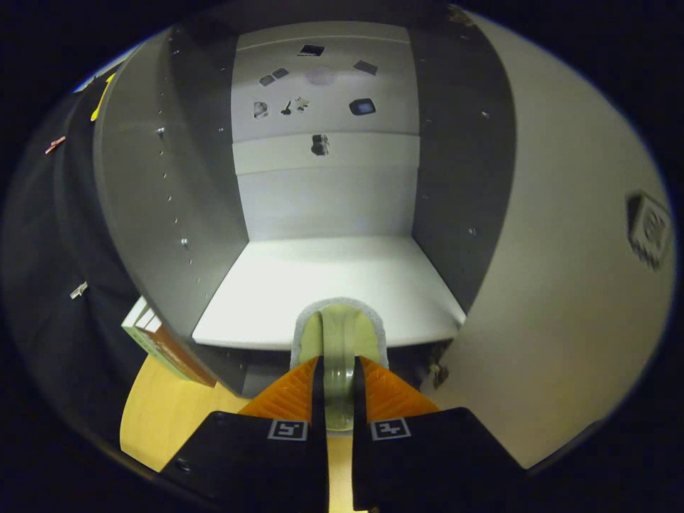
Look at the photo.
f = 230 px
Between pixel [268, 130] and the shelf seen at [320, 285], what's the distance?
Around 315 millimetres
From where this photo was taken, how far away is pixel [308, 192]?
Around 411 millimetres
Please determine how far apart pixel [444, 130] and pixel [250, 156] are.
Around 326 millimetres
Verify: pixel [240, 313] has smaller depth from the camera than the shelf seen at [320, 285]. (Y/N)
Y
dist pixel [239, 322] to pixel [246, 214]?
Around 263 millimetres
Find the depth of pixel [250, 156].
Around 364 millimetres
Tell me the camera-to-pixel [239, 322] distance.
Around 253 millimetres
